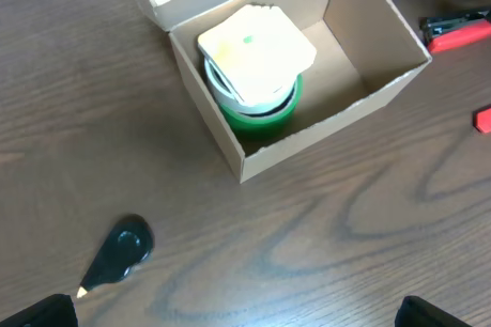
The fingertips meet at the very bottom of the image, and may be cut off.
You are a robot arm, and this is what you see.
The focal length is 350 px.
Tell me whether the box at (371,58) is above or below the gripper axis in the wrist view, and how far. Up by 1.6 inches.
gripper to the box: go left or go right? Right.
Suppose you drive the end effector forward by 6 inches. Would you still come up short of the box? Yes.
